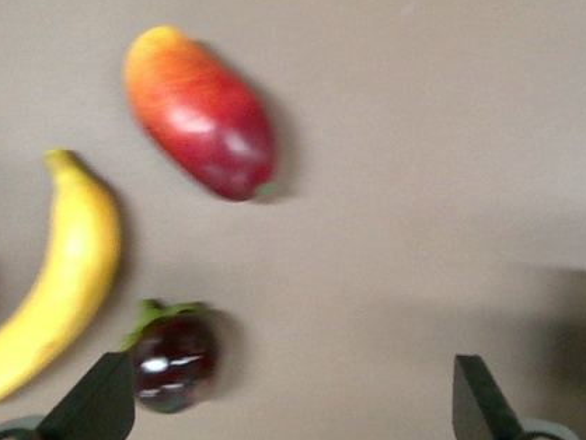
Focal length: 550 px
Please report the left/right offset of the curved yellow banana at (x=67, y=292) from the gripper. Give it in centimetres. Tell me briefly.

15.2 centimetres left.

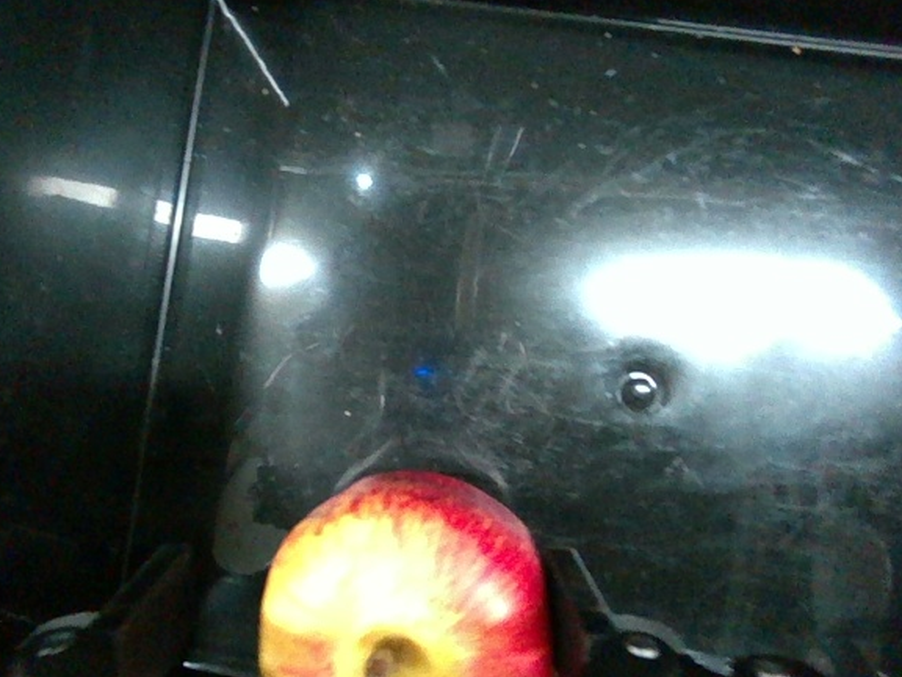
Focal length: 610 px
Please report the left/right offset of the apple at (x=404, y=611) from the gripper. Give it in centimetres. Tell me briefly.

1.0 centimetres right.

